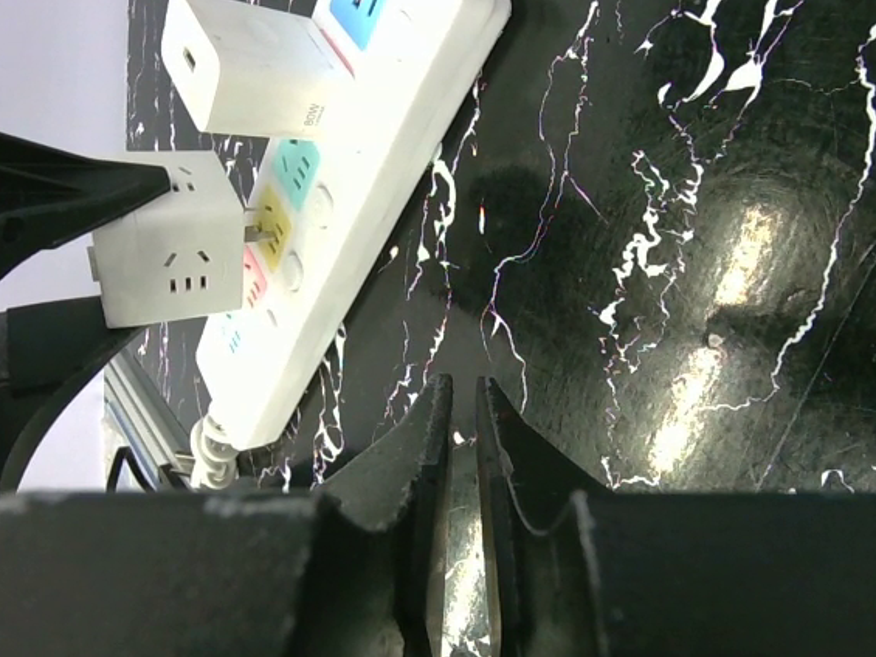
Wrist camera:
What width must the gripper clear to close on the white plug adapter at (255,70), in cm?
Somewhere near 7.1 cm.

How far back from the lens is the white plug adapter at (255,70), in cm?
Its depth is about 21.3 cm.

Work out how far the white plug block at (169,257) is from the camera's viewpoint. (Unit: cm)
It's about 25.7 cm away.

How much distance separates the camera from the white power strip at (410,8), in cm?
Its depth is about 21.4 cm.

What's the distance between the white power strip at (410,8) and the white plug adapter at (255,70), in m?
Roughly 0.059 m.

